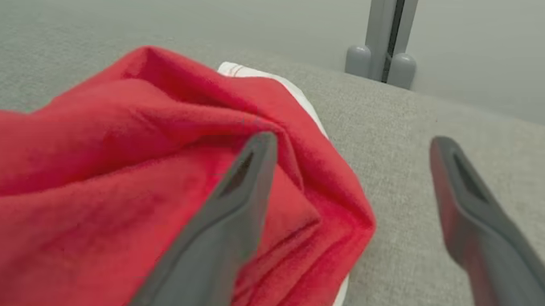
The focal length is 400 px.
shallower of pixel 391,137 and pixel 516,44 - pixel 391,137
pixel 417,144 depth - 26 centimeters
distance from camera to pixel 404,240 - 20 centimeters
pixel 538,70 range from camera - 47 centimeters
